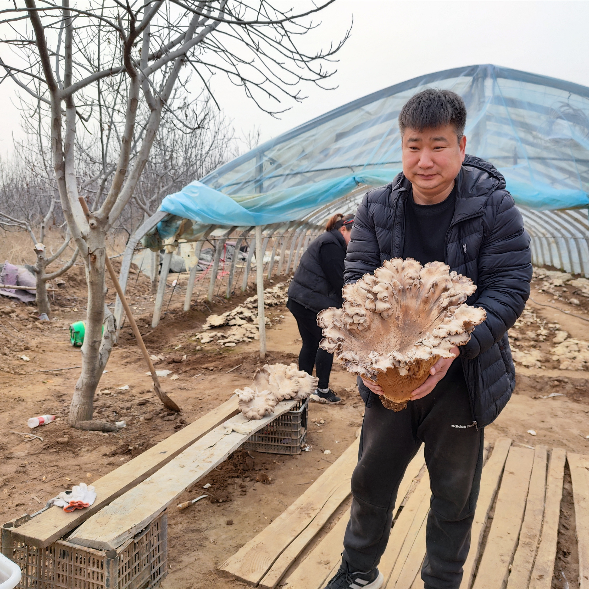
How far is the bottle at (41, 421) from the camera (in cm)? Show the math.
Edges: (27, 424), (56, 417)
Actual size ≈ 20.7 cm
Apparent size = √((56 - 27)² + (424 - 417)²) = 30 px
Focal length ≈ 540 px
Depth = focal length · actual size / apparent size = 540 · 20.7 / 30 = 372.6 cm
